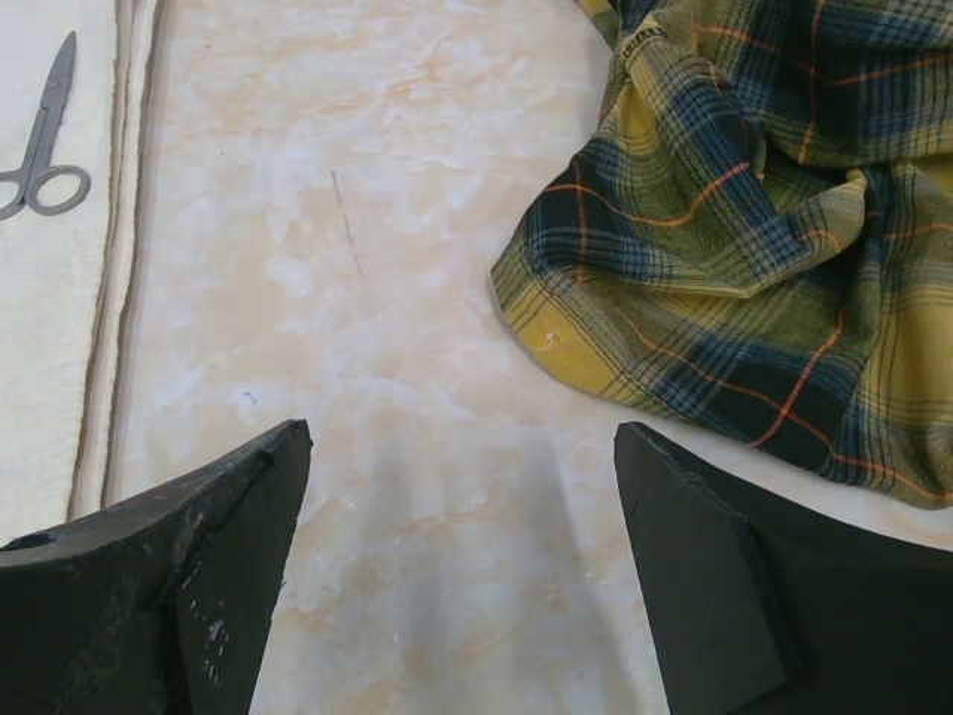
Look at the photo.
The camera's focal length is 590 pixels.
In the gripper's forward direction, the gap from the tips to the plaid cloth @ (733, 268) measures 8.5 centimetres.
For the fingers to line up with the plaid cloth @ (733, 268), the hand should shift 9.9 centimetres to the right.
